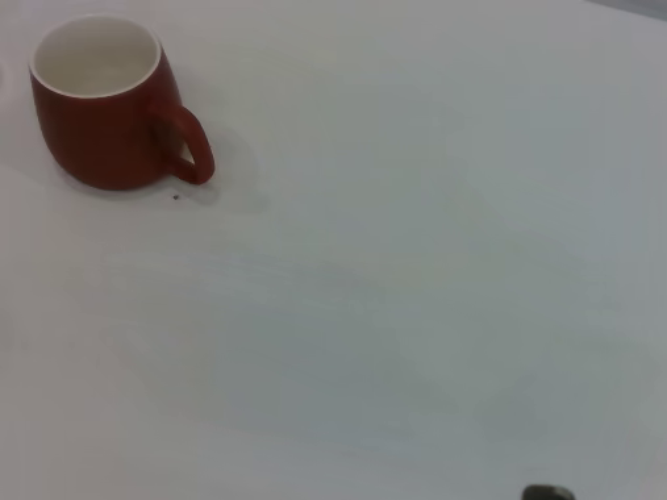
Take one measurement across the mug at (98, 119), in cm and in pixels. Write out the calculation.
Real span ~ 9.3 cm
Edges: (48, 144), (175, 83)
Span in pixels = sqrt((175 - 48)**2 + (144 - 83)**2) = 141 px
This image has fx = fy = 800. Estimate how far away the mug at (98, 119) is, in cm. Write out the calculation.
Distance from the camera = focal length * real span / span in pixels = 800 * 9.3 / 141 = 52.8 cm
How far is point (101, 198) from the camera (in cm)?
56.5
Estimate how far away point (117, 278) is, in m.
0.53
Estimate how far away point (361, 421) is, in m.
0.50
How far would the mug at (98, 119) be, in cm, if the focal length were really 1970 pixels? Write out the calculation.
Distance from the camera = focal length * real span / span in pixels = 1970 * 9.3 / 141 = 129.9 cm
